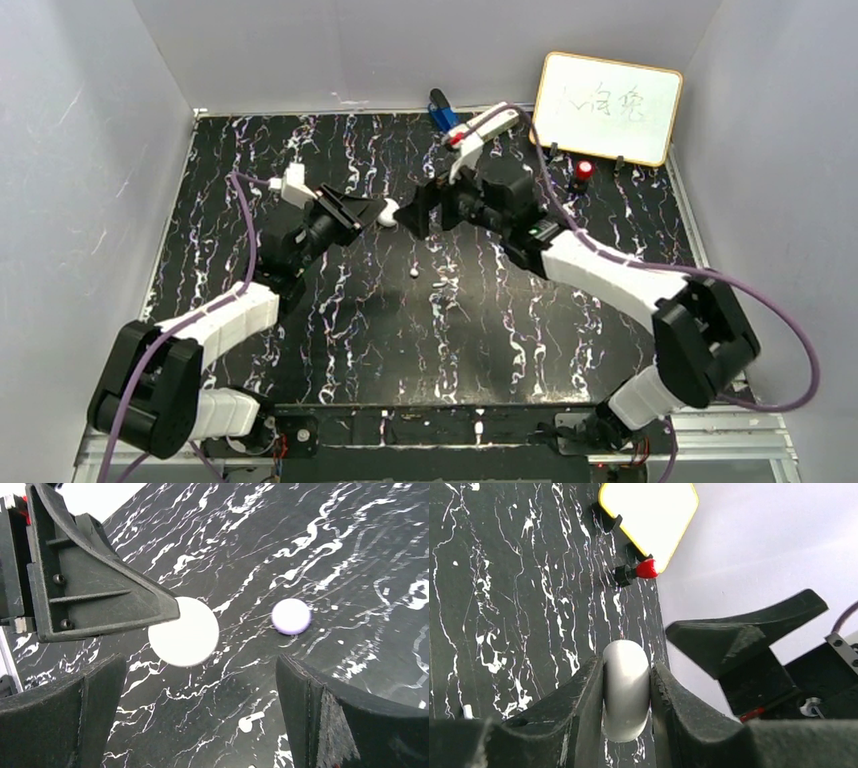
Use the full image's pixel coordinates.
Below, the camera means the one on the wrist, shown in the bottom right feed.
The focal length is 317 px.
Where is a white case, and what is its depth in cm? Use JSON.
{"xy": [625, 701], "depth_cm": 13.2}
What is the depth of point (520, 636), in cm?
34.6
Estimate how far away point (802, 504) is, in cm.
70.6
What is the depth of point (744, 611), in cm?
74.7
